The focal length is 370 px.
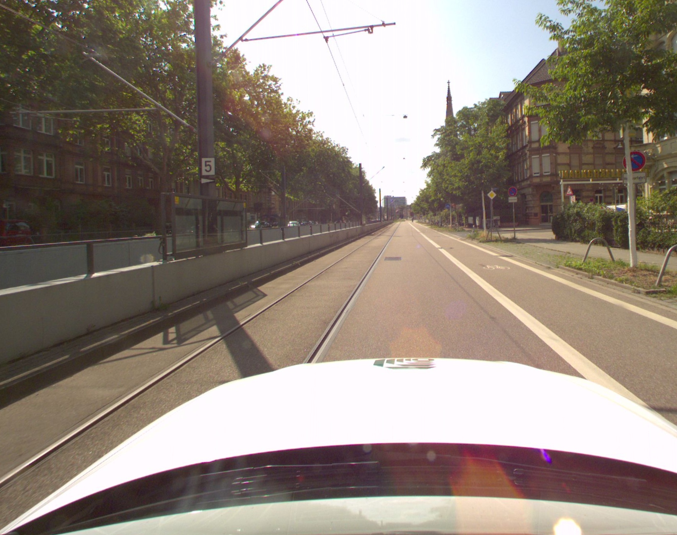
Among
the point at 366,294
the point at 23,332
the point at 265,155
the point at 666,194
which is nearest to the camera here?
the point at 23,332

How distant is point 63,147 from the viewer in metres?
38.6

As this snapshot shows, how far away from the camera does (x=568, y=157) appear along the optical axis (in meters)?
35.3

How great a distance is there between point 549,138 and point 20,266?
1605 cm

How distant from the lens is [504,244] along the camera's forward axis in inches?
737

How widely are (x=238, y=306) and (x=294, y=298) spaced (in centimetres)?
104

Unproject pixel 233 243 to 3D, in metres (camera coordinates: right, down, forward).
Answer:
(-2.38, -0.59, 9.31)

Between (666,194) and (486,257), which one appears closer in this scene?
(666,194)

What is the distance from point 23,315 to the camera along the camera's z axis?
4.64 m

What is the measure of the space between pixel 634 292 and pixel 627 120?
3964 mm

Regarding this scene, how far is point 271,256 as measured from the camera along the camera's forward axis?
11916 millimetres

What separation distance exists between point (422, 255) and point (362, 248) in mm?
4763

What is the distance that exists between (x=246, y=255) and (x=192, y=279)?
2.49 metres

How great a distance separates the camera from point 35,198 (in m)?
36.7

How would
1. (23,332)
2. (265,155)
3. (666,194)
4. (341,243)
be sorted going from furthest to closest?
(265,155) > (341,243) > (666,194) > (23,332)

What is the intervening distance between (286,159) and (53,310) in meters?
45.4

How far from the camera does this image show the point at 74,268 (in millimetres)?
15415

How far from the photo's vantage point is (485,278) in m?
8.98

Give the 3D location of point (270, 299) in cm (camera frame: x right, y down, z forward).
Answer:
(-123, 59, 764)

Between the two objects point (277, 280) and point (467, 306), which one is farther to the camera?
point (277, 280)

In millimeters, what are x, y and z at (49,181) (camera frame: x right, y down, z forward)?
(-24503, -7625, 36080)

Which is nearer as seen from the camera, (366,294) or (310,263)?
(366,294)

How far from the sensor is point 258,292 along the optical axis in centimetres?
865
